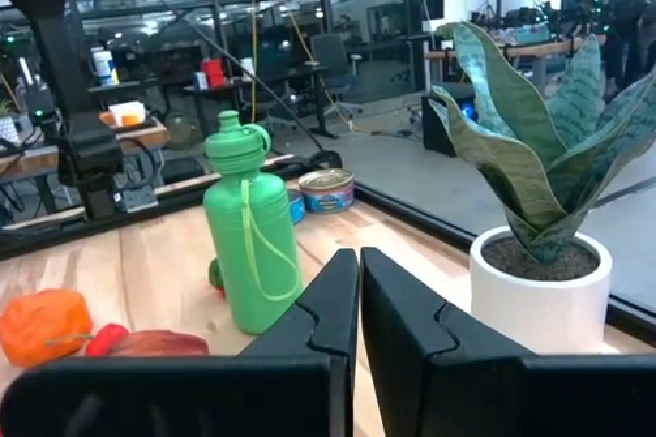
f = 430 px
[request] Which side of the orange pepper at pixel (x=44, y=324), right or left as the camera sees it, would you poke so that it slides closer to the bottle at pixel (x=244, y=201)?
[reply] left
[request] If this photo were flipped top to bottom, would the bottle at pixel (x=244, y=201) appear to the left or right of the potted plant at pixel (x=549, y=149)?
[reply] left
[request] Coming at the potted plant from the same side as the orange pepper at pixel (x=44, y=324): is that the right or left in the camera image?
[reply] left
